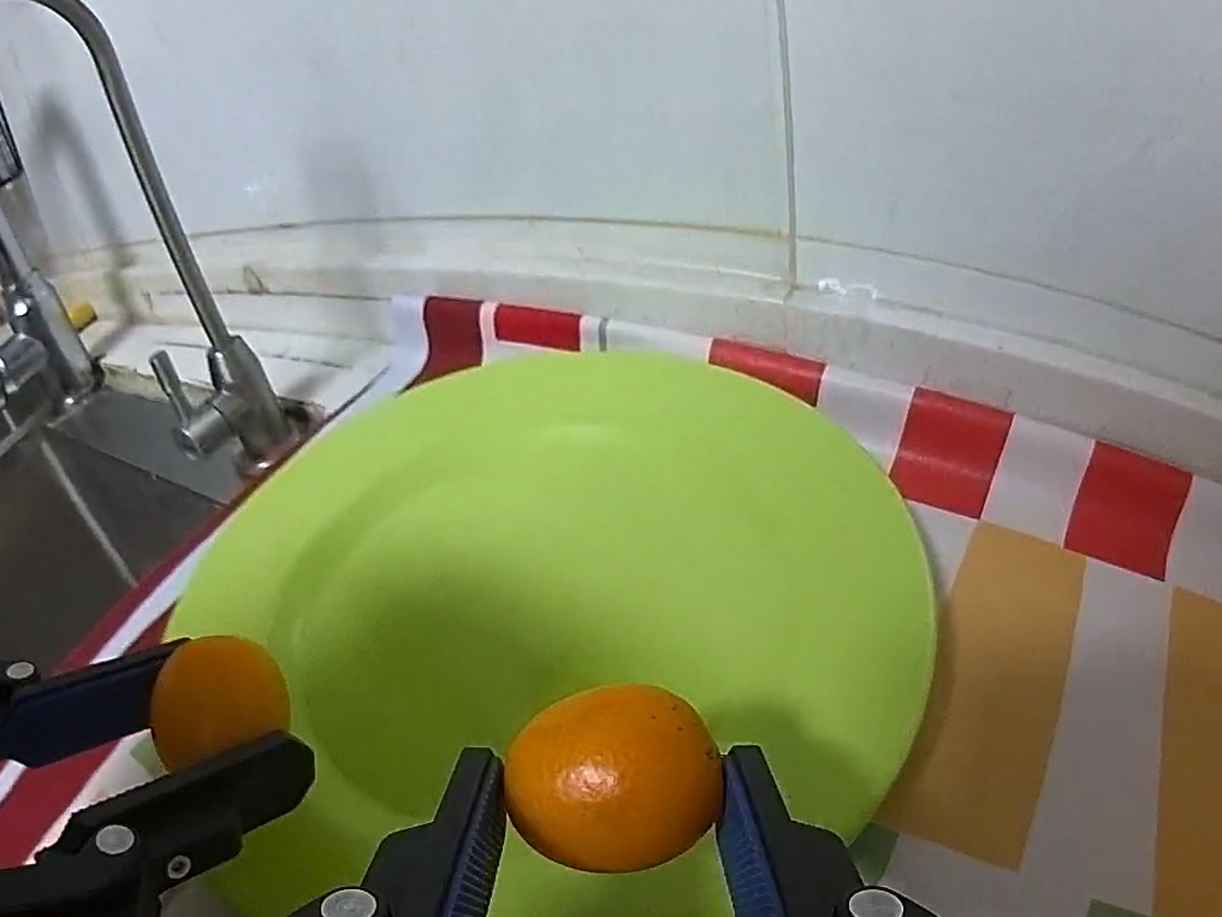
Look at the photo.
For it to be horizontally centred in the picture, the yellow fruit located at column 221, row 693 would have to travel to the right.
Vertical direction of the green plate located at column 515, row 536 from the large orange located at column 615, row 774 in the frame: up
Distance to the camera of the green plate located at column 515, row 536, compared with the large orange located at column 615, row 774: farther.
compared to the green plate located at column 515, row 536, the yellow fruit located at column 221, row 693 is more to the left in this shot.
Taking the large orange located at column 615, row 774 as reference, the yellow fruit located at column 221, row 693 appears on the left side in the photo.
The answer for where the yellow fruit located at column 221, row 693 is vertically in the image relative to the green plate located at column 515, row 536 is down.
the yellow fruit located at column 221, row 693 is the destination; in depth from the camera, the green plate located at column 515, row 536 goes closer
